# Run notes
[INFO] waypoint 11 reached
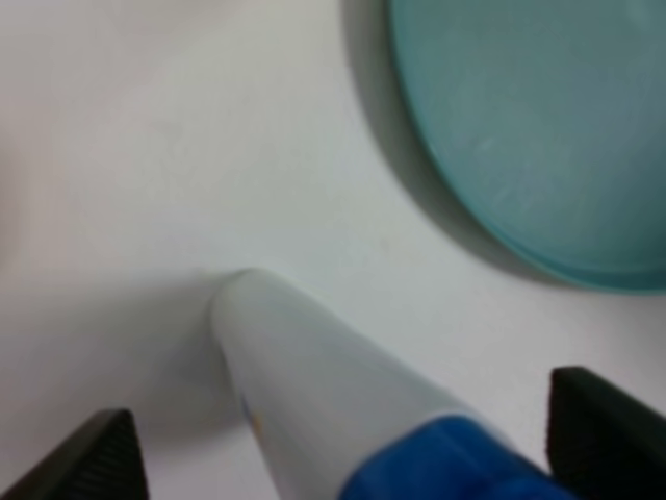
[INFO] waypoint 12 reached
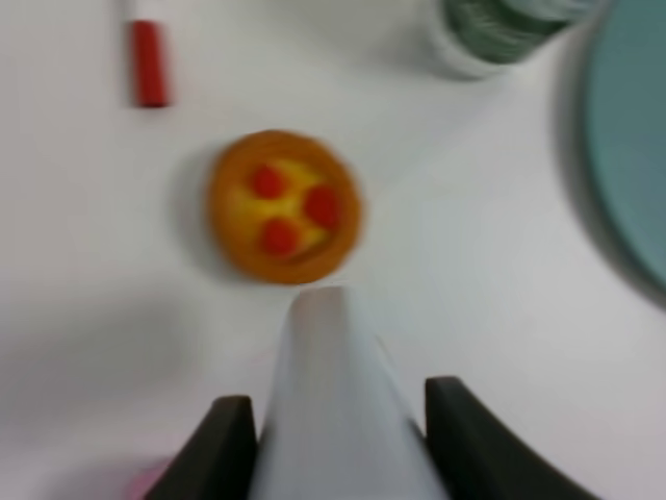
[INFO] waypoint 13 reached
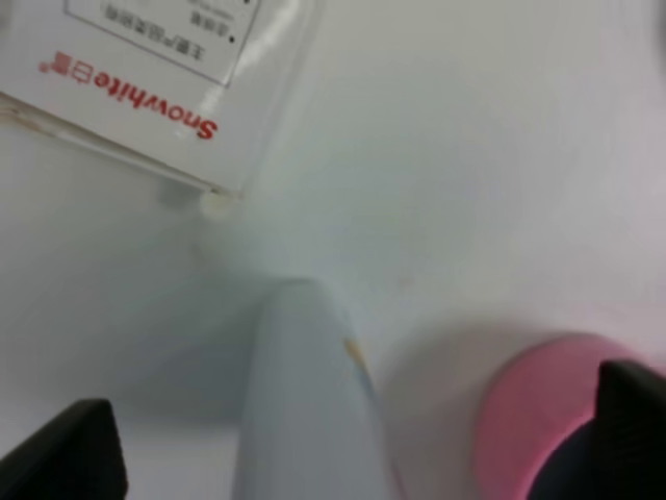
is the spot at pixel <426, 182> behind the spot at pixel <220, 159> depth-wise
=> yes
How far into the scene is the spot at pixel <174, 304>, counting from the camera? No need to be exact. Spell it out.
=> twenty-three centimetres
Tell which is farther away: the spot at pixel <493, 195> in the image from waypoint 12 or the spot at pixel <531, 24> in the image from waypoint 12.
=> the spot at pixel <493, 195> in the image from waypoint 12
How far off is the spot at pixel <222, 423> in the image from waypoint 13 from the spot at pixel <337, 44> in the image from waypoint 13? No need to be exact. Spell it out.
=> fourteen centimetres
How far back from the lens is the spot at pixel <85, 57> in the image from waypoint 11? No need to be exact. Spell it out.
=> twenty centimetres
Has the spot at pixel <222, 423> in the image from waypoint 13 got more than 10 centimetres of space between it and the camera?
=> yes
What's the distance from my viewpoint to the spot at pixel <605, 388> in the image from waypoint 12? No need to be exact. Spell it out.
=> thirty-five centimetres
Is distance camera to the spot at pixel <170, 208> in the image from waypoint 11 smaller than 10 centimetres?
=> no
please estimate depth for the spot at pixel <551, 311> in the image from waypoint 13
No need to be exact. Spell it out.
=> twenty-four centimetres
